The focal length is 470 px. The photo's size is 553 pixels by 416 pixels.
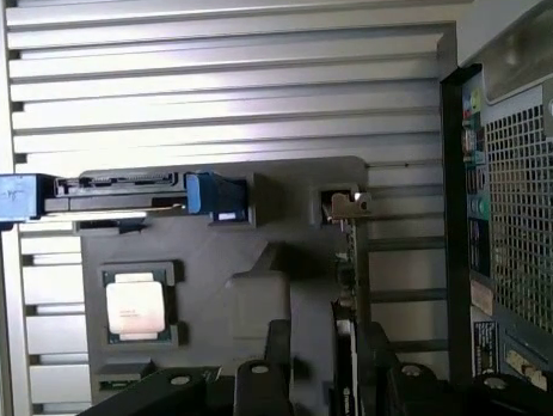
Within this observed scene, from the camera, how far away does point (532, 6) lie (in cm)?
19.2

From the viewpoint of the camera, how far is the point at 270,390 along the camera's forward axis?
0.100 metres

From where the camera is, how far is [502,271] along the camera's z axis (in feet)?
0.911

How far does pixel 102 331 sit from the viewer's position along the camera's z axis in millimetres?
353

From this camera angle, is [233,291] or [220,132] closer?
[233,291]

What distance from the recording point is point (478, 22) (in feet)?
0.831

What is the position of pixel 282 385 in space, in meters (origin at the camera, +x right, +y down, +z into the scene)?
(0.001, 0.039, 0.102)

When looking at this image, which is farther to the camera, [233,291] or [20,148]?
[20,148]

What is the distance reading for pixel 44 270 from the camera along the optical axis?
1.224 feet

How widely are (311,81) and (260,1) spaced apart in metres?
0.071

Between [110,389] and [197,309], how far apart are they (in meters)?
0.082

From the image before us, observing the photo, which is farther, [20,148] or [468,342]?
[20,148]

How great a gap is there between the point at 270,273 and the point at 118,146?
20.6 cm

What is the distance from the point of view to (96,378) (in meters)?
0.341

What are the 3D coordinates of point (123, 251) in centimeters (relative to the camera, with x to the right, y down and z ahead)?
(-11.6, 3.3, 36.1)

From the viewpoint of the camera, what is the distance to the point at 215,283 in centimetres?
35.9

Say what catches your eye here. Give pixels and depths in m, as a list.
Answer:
- gpu (346, 393): 0.276 m
- open metal computer case (528, 214): 0.239 m
- flat square processor (135, 305): 0.348 m
